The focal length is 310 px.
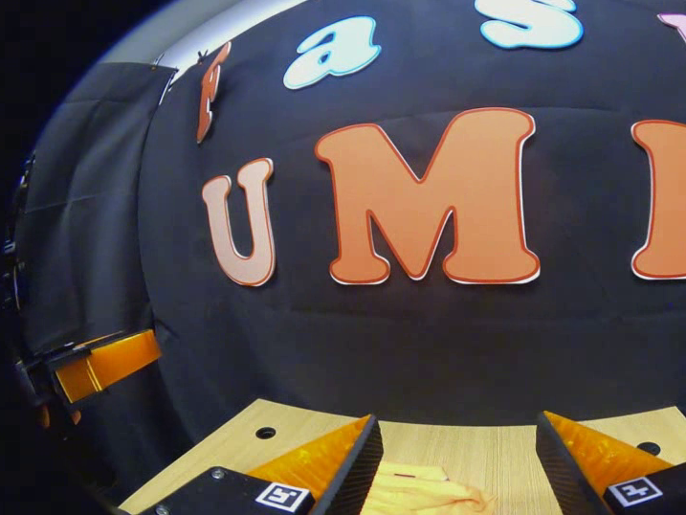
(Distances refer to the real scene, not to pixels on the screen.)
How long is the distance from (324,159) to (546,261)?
426 mm

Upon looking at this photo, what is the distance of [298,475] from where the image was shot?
0.281 ft

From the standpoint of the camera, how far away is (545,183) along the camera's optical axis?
0.360 meters

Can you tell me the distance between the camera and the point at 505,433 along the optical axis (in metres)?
0.463

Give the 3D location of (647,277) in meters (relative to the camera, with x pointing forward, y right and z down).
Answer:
(0.290, 0.446, 0.021)

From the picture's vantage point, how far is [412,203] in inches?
18.27

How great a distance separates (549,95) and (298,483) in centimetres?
55.8

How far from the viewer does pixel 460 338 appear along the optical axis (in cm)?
47.1

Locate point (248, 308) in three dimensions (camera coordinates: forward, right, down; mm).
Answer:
(727, -241, 132)

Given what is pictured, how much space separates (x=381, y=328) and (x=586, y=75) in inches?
24.74

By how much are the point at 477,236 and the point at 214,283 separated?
66.0cm

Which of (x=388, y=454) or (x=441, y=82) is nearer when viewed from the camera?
(x=441, y=82)

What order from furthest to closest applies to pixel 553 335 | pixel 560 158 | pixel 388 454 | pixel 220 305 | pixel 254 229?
pixel 220 305, pixel 254 229, pixel 388 454, pixel 553 335, pixel 560 158

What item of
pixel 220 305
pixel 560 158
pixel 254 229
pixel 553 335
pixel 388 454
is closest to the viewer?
pixel 560 158

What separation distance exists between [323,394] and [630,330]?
669 mm

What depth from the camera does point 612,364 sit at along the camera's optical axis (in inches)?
13.34

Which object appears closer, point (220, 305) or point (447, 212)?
point (447, 212)

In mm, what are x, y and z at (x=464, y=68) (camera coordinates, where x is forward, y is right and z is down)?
(400, 162, -370)

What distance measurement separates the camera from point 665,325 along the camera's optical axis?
27.7 cm

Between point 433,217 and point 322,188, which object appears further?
point 322,188

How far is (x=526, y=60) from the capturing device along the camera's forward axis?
344 mm

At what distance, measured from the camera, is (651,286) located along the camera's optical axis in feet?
0.945

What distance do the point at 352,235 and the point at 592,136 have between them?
17.03 inches
